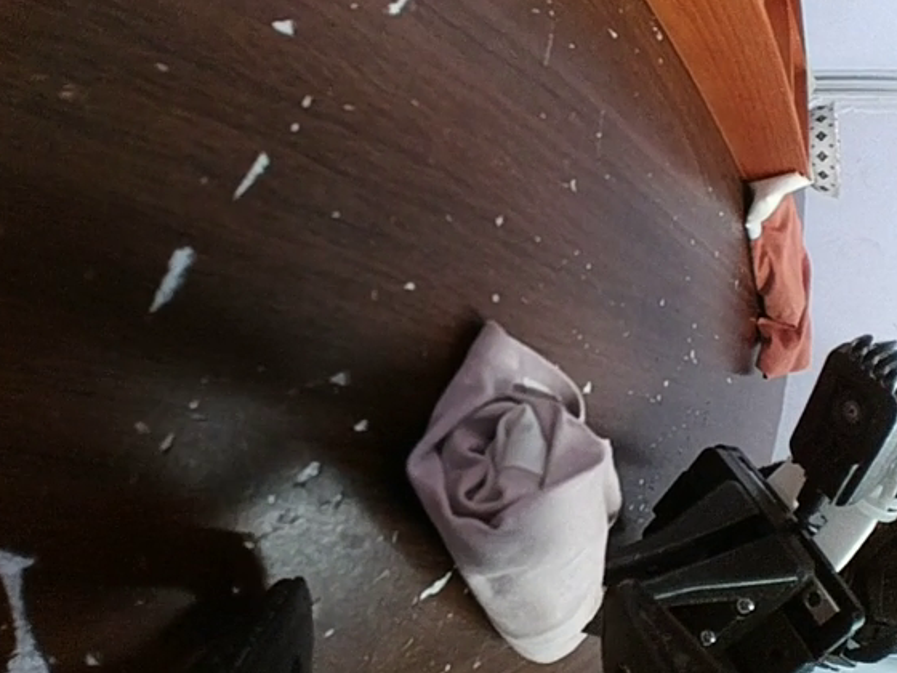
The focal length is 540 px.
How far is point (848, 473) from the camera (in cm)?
14.3
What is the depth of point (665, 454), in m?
0.260
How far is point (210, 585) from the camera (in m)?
0.087
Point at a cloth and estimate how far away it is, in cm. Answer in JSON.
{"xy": [513, 478], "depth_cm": 11.5}
